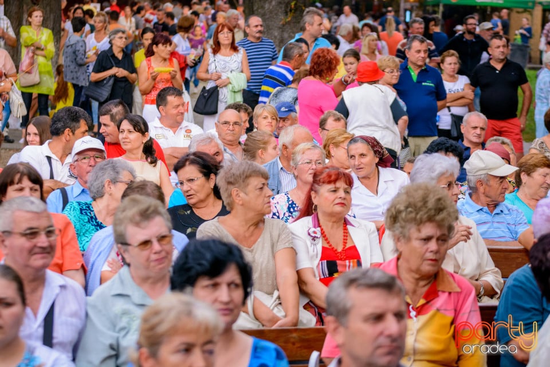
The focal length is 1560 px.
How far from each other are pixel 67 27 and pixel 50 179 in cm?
1909

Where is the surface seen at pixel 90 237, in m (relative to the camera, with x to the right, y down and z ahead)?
(-1.33, 0.39, 11.32)

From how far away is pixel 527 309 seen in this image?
8719 millimetres

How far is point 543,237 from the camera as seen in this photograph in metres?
8.43

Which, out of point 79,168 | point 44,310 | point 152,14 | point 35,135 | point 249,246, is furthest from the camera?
point 152,14

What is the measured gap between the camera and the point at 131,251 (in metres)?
8.34

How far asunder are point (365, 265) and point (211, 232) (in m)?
1.08

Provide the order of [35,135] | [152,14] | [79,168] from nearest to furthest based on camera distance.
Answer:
1. [79,168]
2. [35,135]
3. [152,14]

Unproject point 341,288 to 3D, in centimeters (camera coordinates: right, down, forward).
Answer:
(29, 46, 691)

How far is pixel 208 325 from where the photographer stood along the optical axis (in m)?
6.16

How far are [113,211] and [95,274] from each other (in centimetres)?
140

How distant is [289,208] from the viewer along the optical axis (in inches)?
507

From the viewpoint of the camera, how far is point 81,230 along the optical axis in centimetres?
1139

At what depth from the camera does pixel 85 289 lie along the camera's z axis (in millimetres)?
10398

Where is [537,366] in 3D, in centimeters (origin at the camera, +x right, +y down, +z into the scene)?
(126, 88, 751)

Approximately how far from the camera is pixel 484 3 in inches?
1831

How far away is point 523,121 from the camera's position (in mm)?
24719

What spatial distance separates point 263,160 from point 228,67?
6.45 meters

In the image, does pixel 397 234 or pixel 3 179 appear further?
pixel 3 179

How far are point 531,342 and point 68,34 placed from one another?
2535 cm

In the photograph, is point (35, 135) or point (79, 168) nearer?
point (79, 168)

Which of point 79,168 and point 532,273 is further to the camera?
point 79,168

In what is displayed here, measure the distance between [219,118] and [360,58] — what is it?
264 inches
